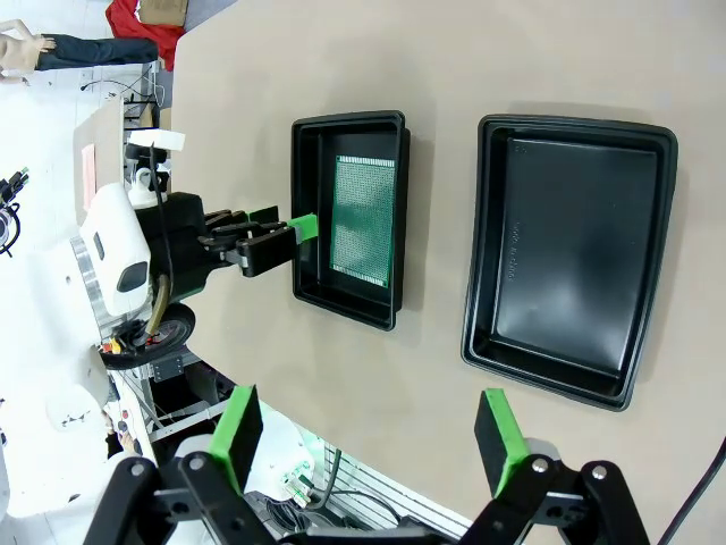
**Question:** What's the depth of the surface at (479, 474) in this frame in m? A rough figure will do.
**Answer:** approx. 0.36m

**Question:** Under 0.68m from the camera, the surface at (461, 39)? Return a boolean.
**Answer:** true

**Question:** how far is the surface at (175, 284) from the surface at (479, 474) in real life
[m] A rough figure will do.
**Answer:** approx. 0.33m

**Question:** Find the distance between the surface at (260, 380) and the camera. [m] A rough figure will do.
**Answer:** approx. 0.58m

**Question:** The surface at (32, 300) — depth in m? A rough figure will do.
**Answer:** approx. 0.22m

